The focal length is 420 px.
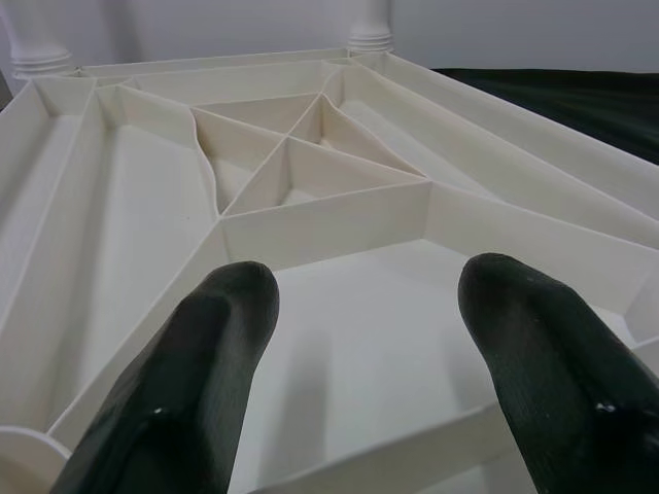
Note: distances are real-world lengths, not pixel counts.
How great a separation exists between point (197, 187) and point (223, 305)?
0.654 ft

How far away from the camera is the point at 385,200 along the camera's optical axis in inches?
8.36

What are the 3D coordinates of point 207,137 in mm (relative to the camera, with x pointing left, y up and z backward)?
(92, 81, -298)

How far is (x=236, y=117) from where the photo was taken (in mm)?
310

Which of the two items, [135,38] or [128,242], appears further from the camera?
[135,38]

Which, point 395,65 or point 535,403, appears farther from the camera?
point 395,65

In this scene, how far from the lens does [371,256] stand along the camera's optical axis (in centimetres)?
21.6

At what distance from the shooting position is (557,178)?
231mm

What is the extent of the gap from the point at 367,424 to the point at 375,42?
1.470 ft

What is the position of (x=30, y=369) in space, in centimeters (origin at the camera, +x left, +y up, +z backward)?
(10.1, -4.0, -13.6)

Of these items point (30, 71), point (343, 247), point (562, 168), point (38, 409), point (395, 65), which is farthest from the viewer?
point (395, 65)

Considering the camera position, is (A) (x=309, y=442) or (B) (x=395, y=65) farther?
(B) (x=395, y=65)

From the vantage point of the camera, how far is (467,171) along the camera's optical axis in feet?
0.93

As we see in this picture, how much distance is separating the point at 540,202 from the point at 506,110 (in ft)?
0.35

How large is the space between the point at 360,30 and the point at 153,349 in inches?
19.42

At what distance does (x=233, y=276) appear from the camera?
3.58 inches

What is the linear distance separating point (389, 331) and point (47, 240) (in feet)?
0.51

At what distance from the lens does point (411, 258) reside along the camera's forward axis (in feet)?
0.70

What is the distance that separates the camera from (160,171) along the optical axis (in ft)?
0.93

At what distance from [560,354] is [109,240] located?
220 millimetres

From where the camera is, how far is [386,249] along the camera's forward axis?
0.22 m

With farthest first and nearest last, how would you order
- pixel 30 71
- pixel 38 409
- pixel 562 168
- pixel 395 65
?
pixel 395 65, pixel 30 71, pixel 562 168, pixel 38 409

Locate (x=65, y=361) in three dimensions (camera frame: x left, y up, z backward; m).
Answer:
(0.098, -0.041, -0.150)
